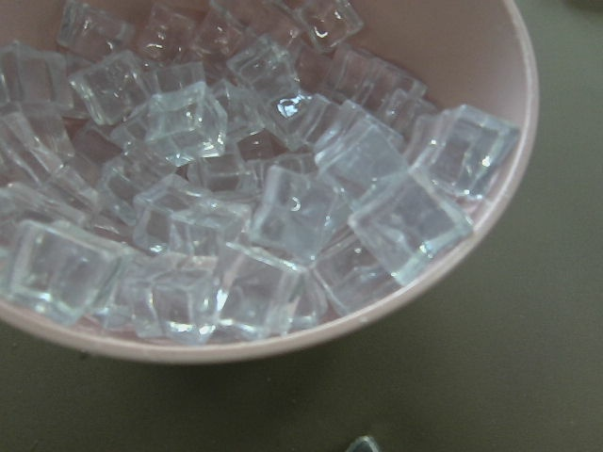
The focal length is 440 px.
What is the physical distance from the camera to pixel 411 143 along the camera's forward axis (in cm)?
15.1

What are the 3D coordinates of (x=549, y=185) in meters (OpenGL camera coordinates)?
(0.132, 0.023, -0.234)

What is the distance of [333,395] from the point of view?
185mm

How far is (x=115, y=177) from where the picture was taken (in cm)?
16.1

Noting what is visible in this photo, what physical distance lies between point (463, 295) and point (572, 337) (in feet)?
0.172

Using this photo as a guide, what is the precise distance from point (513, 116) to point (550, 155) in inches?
5.49

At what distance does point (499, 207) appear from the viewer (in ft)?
0.343

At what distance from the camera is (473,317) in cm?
20.2

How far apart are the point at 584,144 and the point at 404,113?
5.67 inches

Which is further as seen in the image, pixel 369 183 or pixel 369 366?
pixel 369 366

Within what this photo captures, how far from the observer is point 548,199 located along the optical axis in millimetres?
230

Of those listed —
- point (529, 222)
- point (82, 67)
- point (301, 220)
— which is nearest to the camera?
point (301, 220)

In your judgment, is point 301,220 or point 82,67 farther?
point 82,67

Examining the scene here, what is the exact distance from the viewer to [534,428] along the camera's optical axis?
184mm

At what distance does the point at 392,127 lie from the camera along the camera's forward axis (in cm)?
16.4

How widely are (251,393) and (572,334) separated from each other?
0.148 meters

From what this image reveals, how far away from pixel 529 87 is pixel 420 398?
130mm

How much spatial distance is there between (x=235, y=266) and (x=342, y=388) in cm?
9.8

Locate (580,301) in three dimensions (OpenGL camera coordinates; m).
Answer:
(0.133, -0.035, -0.208)

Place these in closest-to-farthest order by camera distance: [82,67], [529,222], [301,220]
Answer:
[301,220] → [82,67] → [529,222]

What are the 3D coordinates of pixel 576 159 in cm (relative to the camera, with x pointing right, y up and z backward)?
(15.2, 3.8, -24.2)

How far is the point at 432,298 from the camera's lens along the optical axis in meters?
0.205

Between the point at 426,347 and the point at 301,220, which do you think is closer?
the point at 301,220
